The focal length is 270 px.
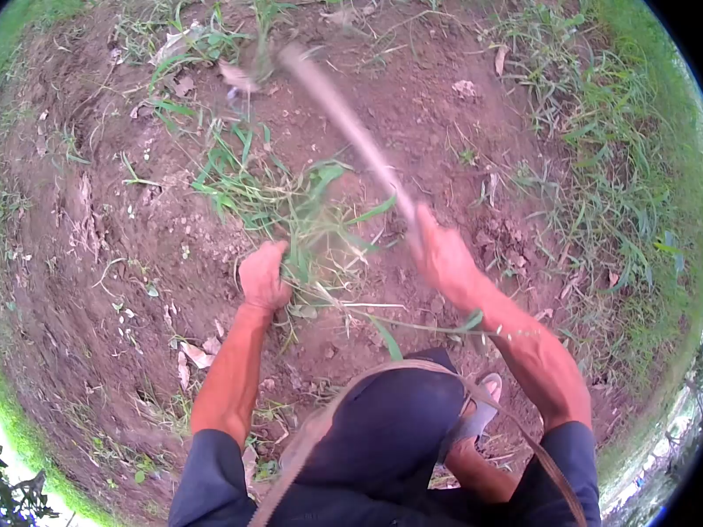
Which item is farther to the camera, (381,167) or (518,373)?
(381,167)

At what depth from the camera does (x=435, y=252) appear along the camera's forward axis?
35.1 centimetres

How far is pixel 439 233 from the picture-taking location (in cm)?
35.4

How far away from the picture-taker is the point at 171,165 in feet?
1.310

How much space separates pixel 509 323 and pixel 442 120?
37.0 centimetres

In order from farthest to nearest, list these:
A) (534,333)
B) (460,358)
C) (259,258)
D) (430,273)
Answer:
(460,358)
(259,258)
(430,273)
(534,333)

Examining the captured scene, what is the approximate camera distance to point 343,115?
41.5 cm

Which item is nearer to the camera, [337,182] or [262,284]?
[262,284]

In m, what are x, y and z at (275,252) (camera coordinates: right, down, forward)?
(-0.117, -0.017, 0.408)

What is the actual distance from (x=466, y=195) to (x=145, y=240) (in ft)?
2.071

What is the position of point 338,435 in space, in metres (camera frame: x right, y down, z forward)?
(-0.014, 0.245, 0.329)

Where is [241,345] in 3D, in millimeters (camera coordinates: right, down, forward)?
(-163, 123, 368)

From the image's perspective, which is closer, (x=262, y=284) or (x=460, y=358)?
(x=262, y=284)

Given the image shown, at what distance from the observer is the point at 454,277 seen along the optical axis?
33.9 cm

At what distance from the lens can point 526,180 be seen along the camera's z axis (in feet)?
1.552

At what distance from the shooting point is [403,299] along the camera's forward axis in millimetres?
513

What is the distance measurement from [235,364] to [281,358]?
0.193 meters

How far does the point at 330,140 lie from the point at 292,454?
2.269 feet

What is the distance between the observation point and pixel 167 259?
0.430 m

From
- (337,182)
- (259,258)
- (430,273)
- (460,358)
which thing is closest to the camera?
(430,273)

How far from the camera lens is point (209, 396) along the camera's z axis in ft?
0.928

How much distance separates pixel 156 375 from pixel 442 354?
0.722 meters

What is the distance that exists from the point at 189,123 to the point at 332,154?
0.973 ft
